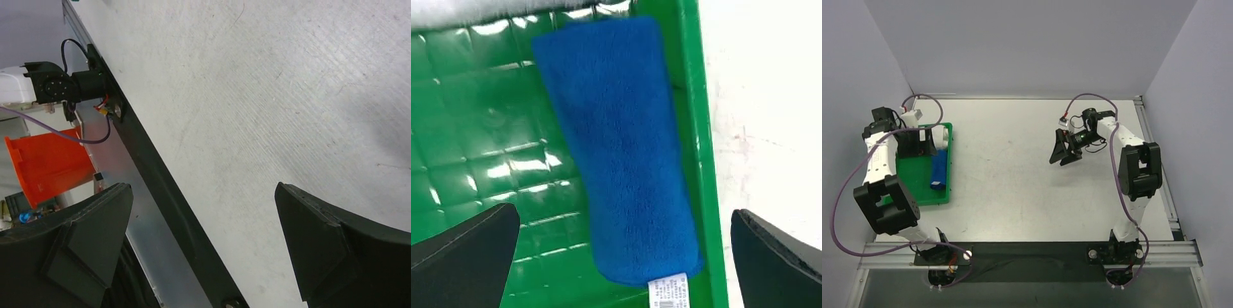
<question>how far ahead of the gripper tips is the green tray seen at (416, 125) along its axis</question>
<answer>~9.6 centimeters</answer>
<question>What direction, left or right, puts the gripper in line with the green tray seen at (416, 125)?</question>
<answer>Left</answer>
